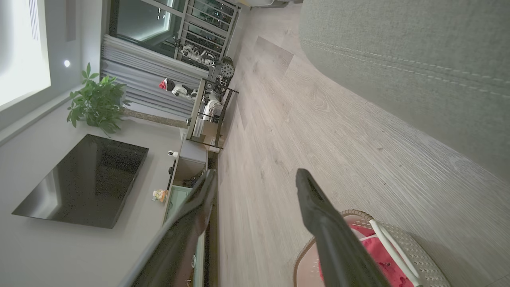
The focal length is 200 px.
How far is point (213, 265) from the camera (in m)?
1.721
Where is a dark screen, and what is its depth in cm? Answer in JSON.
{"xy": [88, 179], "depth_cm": 200.5}
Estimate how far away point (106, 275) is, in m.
1.483
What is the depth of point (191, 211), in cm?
9.0
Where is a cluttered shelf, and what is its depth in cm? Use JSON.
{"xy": [211, 107], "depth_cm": 312.5}
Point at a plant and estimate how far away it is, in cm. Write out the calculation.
Pixel: (97, 100)
Edges: (72, 91), (123, 110)
Size in the image = √((123 − 72)² + (110 − 91)²) = 54 px
Actual size ≈ 85.3 cm
Depth = focal length × actual size / size in the image = 200 × 85.3 / 54 = 315.9 cm
